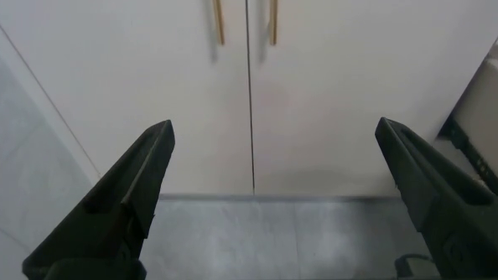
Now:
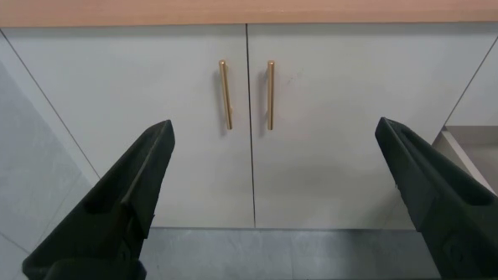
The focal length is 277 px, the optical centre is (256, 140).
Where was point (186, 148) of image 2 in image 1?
[169, 80]
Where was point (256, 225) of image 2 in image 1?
[255, 193]
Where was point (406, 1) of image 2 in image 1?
out of view
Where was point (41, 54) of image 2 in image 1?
out of view
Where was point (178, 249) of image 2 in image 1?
[166, 221]
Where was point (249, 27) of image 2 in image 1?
out of view
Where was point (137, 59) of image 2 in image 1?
out of view
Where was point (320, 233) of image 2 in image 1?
[328, 205]
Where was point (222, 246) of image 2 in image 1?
[217, 219]
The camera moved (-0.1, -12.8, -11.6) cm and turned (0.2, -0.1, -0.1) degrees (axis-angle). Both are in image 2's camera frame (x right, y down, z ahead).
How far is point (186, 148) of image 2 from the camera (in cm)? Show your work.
Same point in image 1: (169, 80)
Lens distortion: small
Without the rotation = (169, 80) rotated by (-0.2, 0.1, 0.1) degrees = (170, 81)
Shift in y = 81 - 148 = -67 px
Pixels from centre = 81 - 140 = -59 px
Depth = (focal length * move down - pixels from centre * move ahead) / shift = (277 * (-12.8) - (-59) * (-11.6)) / (-67) = (-3545.6 - 684.4) / (-67) = -4230 / (-67) = 63.1 cm
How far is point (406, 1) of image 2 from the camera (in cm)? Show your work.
Same point in image 1: out of view, so can't triangulate
Depth by eye ≈ 42.4 cm
